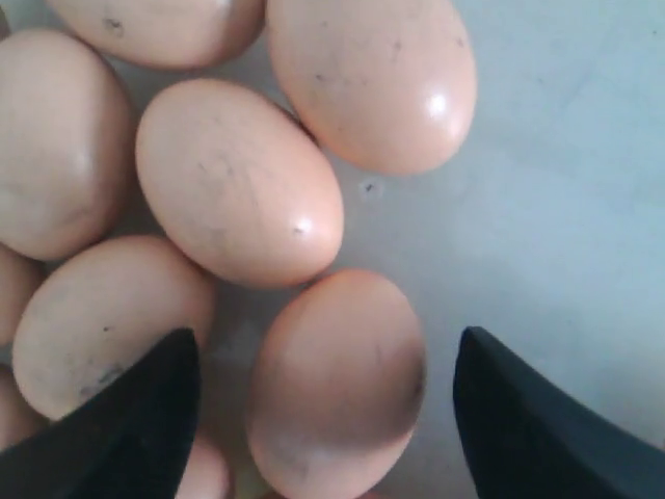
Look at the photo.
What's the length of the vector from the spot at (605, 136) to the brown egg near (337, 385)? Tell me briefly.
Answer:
Straight-line distance, the spot at (605, 136) to the brown egg near (337, 385): 9.8cm.
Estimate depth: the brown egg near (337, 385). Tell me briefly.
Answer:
Looking through the camera, the brown egg near (337, 385) is about 10.8cm away.
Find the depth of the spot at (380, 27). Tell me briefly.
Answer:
The depth of the spot at (380, 27) is 10.0cm.
